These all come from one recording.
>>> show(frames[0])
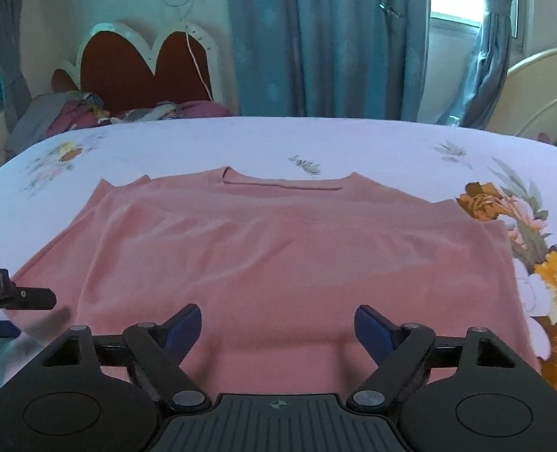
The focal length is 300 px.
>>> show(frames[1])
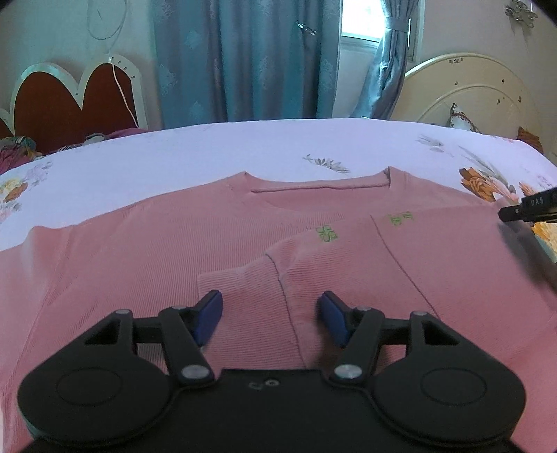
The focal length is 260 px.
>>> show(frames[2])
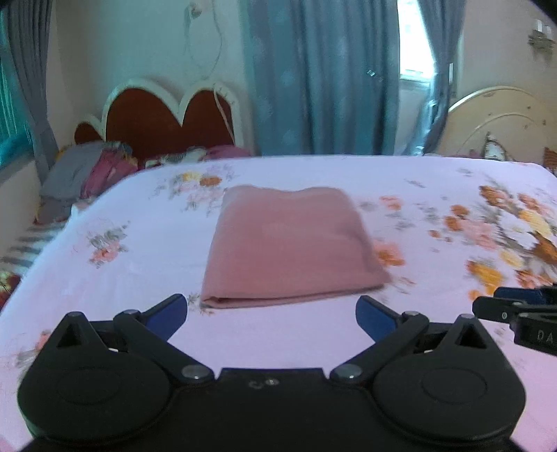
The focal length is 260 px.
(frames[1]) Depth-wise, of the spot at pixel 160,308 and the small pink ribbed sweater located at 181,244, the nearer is the spot at pixel 160,308.
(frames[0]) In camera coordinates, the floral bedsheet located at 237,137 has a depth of 500 millimetres.
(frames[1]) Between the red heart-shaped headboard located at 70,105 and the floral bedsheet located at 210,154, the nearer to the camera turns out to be the floral bedsheet.
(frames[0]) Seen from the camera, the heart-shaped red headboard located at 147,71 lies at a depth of 1399 millimetres.
